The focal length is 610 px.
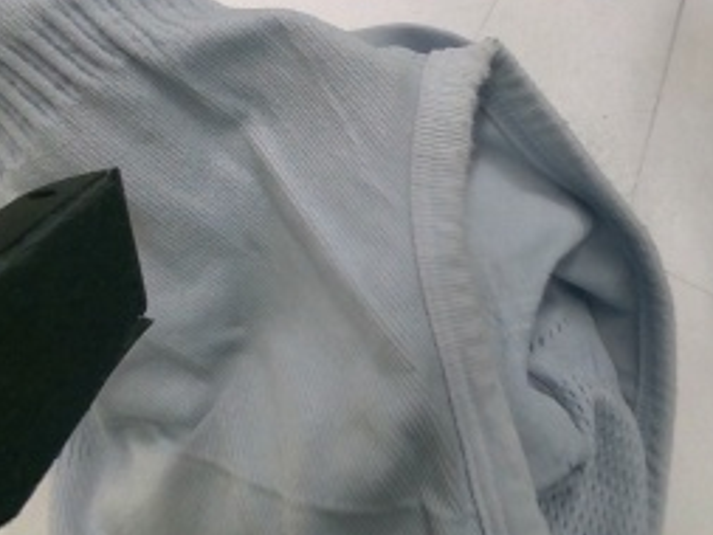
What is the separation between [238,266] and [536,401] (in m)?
0.078

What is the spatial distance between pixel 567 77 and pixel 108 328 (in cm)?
26.1

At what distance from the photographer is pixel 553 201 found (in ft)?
0.568

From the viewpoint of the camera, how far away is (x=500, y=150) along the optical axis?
0.563 ft

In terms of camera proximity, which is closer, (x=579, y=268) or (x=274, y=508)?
(x=274, y=508)

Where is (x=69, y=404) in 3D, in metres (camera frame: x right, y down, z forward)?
(-0.034, 0.016, 0.075)

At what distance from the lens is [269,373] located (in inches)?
5.56

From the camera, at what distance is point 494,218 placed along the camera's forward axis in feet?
0.526

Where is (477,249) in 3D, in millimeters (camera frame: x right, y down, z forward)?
(31, -5, 152)

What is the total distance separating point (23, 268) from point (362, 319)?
0.229ft

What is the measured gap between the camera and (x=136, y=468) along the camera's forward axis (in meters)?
0.151

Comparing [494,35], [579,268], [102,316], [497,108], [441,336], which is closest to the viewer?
[102,316]

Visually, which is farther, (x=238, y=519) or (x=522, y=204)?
(x=522, y=204)

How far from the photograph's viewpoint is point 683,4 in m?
0.327

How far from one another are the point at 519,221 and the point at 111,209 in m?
0.110

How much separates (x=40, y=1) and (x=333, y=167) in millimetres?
66

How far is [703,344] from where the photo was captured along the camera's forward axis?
0.229m

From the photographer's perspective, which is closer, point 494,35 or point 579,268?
point 579,268

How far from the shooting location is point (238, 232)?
5.63 inches

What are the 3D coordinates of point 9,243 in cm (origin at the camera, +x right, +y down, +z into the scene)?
(-3.7, -0.3, 6.8)

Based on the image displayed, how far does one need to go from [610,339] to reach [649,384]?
19mm

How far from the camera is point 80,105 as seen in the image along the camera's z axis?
0.128 metres

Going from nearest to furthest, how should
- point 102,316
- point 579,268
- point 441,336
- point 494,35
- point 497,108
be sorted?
point 102,316 → point 441,336 → point 497,108 → point 579,268 → point 494,35
